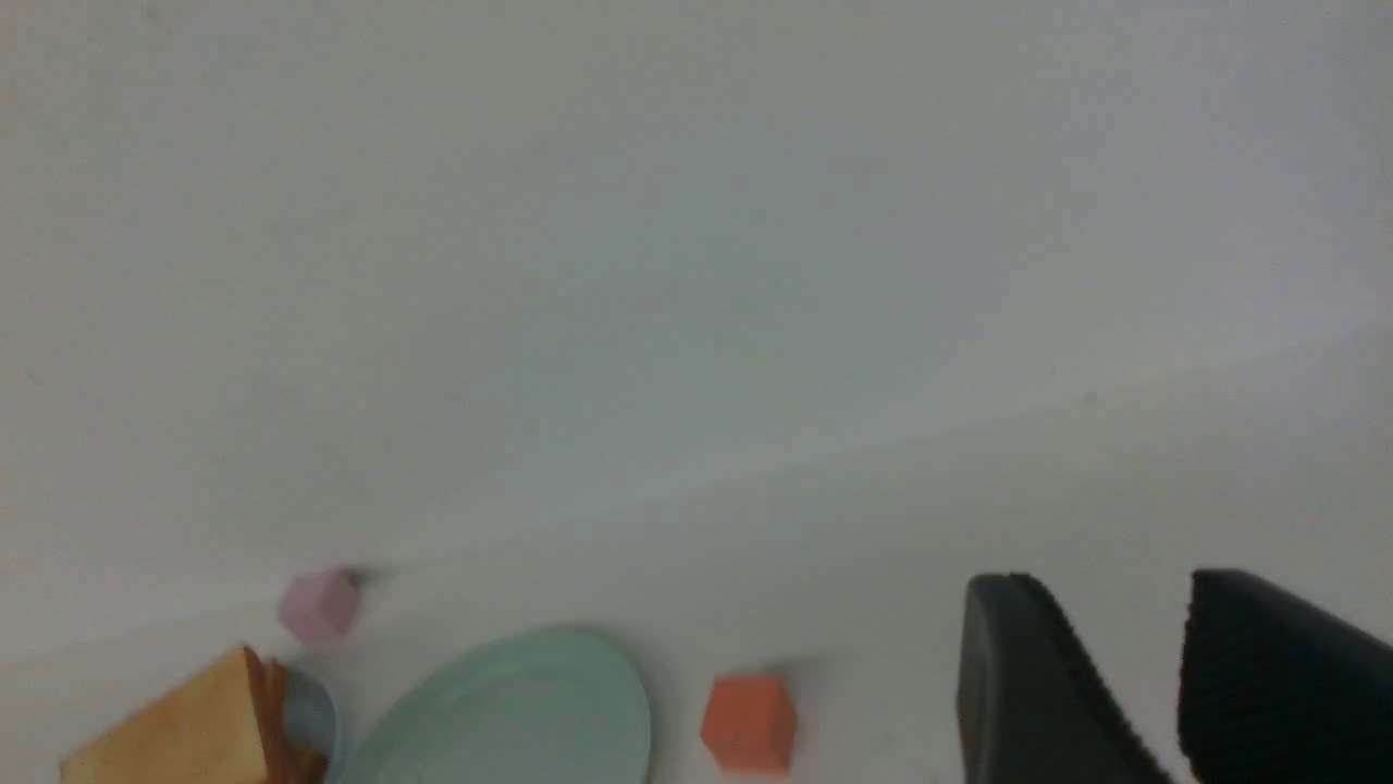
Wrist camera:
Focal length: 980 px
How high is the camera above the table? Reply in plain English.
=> The camera is at 428 mm.
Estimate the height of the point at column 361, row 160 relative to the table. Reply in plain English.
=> Its height is 290 mm.
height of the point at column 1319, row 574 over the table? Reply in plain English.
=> Its height is 0 mm.
